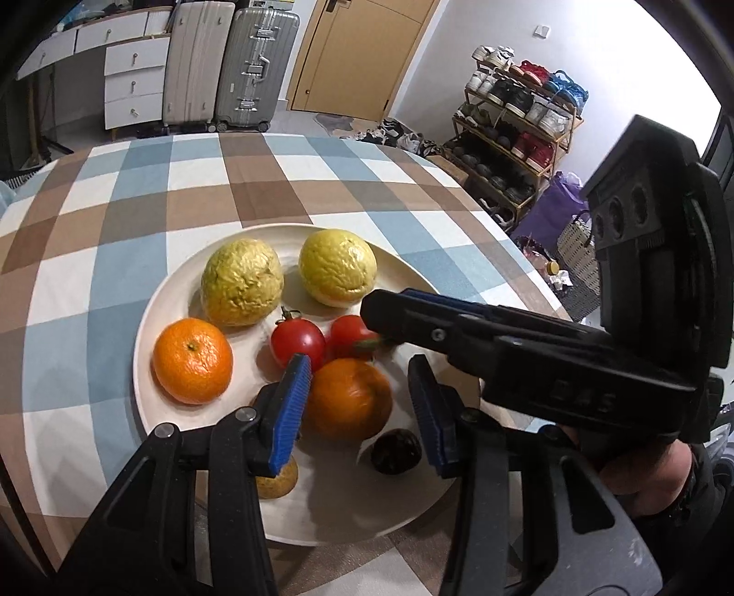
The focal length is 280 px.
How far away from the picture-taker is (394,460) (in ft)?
0.391

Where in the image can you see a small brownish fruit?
[275, 479]

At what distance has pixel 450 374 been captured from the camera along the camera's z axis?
176 mm

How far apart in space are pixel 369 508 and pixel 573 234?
47.51 inches

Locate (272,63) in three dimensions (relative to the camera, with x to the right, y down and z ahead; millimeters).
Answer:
(-486, -1245, 1143)

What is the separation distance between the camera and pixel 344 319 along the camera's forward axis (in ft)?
0.506

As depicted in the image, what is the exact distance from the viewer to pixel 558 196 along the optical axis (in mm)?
1116

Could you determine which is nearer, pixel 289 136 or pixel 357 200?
pixel 357 200

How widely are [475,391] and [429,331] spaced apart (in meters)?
0.085

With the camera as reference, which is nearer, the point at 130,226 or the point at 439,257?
the point at 130,226

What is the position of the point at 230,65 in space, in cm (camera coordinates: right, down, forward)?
(-69.6, -119.1, 104.0)

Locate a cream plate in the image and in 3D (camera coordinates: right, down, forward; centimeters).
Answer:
[152,321], at (-11.0, 1.8, 11.9)

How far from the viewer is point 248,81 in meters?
1.164

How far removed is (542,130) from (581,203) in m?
0.456

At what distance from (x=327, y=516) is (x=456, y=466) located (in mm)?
86

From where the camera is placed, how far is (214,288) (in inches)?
4.90

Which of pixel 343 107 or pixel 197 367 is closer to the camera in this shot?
pixel 197 367

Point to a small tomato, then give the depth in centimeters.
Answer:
(297, 342), 13.6 centimeters

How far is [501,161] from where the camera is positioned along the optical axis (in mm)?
1491

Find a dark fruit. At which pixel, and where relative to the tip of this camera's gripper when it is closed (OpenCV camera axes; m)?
[396,450], offset (0.018, 0.046, -0.009)

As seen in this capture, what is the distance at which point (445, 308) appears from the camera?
0.352 ft
